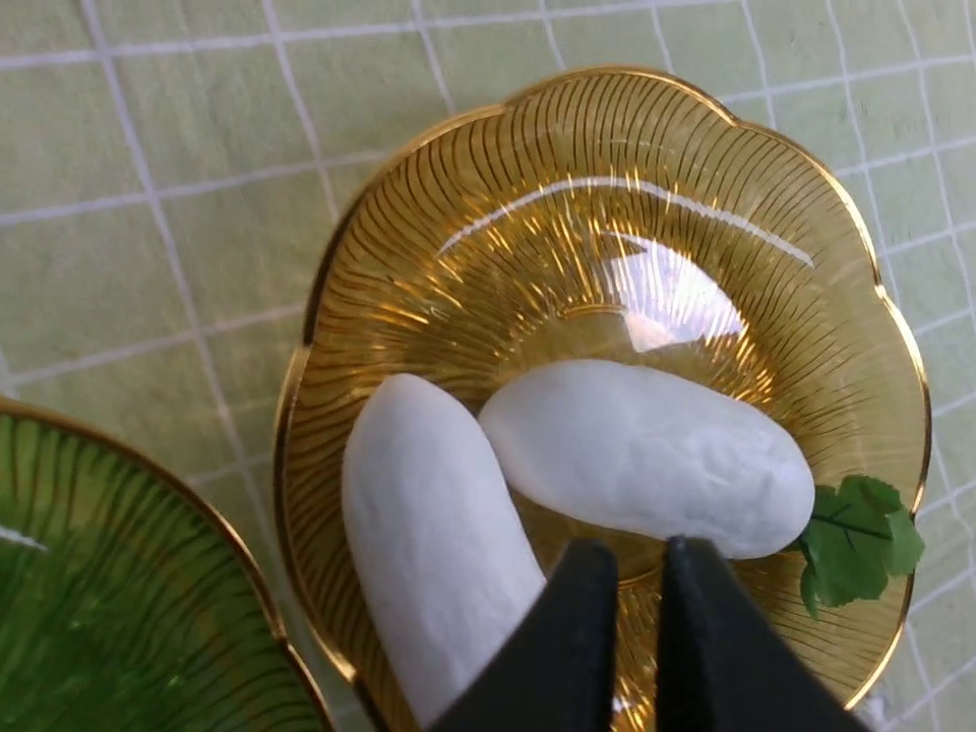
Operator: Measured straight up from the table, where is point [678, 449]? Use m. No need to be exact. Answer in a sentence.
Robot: It's 0.05 m up.
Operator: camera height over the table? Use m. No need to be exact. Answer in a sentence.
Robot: The camera is at 0.29 m.
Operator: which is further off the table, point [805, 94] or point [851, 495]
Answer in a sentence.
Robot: Point [851, 495] is higher.
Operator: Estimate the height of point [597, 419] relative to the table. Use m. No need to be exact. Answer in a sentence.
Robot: Its height is 0.05 m.
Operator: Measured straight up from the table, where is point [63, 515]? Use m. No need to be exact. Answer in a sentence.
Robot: Its height is 0.02 m.
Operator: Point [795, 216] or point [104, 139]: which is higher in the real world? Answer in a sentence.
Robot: It's point [795, 216].
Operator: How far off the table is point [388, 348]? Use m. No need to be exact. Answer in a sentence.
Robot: Its height is 0.02 m.
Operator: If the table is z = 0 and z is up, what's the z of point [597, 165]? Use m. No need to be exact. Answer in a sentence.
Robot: Its height is 0.02 m.
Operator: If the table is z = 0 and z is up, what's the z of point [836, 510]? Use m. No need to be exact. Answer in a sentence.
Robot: Its height is 0.03 m.
